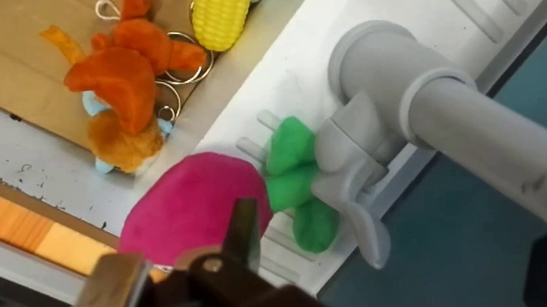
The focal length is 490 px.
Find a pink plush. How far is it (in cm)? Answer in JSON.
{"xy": [179, 218], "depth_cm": 22.6}
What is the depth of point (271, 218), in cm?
25.2
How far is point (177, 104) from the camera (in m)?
0.331
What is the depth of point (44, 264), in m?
0.249
